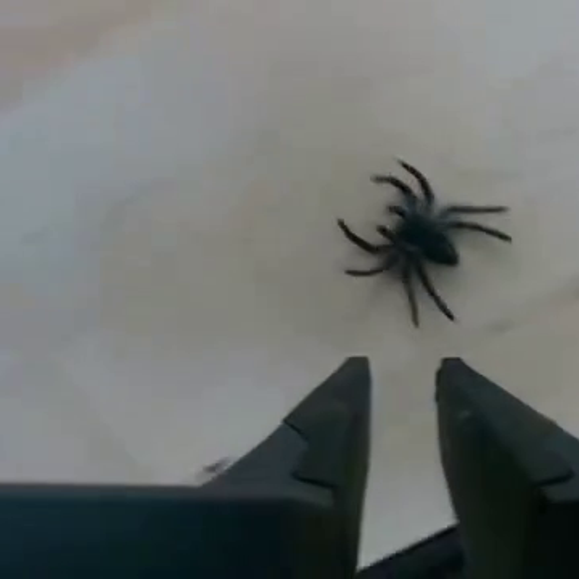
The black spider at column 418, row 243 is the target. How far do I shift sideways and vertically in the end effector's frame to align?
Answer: 0.3 cm right; 2.7 cm up
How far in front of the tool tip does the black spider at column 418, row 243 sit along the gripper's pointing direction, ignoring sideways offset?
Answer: 1.4 cm
